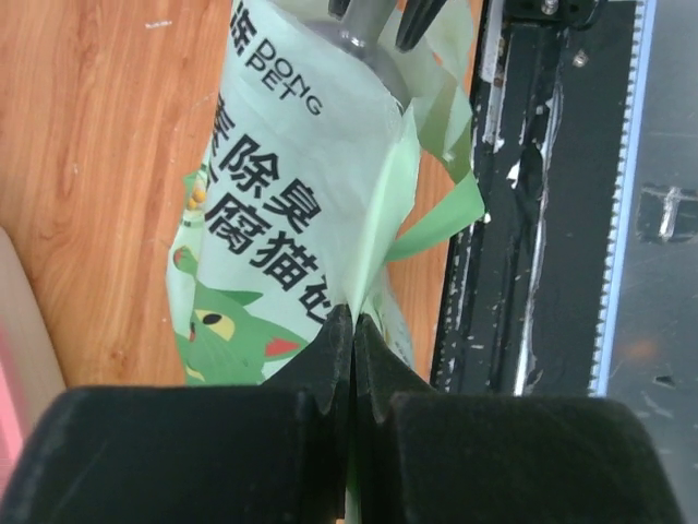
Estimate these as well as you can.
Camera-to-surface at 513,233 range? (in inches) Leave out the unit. 13.6
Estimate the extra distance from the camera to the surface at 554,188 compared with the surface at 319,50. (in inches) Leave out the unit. 7.5
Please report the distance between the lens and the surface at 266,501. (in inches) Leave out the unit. 1.2
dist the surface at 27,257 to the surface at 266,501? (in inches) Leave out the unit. 18.8
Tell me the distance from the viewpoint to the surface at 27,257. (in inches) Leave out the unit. 15.7
